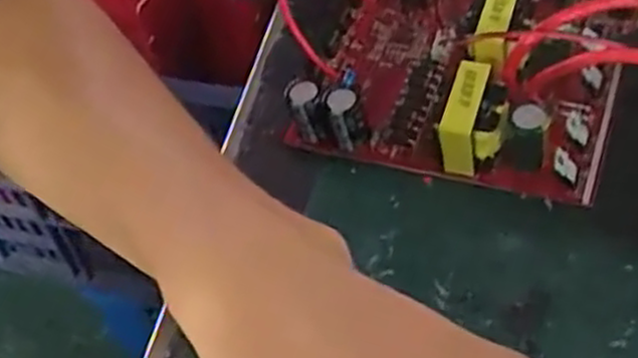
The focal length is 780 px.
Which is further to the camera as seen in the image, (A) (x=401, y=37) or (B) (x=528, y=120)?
(A) (x=401, y=37)

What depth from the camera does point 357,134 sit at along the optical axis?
0.313m

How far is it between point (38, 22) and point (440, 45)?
0.156m

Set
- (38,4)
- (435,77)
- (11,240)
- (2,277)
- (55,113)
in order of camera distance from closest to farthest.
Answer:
(55,113) < (38,4) < (435,77) < (11,240) < (2,277)

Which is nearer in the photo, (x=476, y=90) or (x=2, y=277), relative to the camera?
(x=476, y=90)

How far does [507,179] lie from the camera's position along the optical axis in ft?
0.965

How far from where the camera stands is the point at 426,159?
30.5 cm

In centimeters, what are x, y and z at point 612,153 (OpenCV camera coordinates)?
(12.5, -1.1, 32.4)

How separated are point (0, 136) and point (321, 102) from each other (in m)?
0.112

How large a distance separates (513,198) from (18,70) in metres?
0.177

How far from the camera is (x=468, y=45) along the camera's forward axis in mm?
304

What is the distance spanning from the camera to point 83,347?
1.209m

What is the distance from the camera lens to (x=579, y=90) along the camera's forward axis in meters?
0.307

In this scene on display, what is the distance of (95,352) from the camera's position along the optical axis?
120.6 cm

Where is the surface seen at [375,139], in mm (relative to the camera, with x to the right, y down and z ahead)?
(23, -16, 318)

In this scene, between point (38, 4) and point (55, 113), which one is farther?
point (38, 4)

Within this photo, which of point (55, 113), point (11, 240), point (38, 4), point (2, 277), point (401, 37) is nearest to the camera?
point (55, 113)

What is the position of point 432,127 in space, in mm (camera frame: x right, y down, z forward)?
(44, -20, 298)

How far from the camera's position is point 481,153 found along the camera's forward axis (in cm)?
29.1

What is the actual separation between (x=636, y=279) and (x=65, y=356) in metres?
1.088

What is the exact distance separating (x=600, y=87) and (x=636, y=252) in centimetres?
7.4

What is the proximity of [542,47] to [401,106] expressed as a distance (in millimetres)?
60

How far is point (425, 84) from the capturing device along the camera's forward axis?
1.025ft
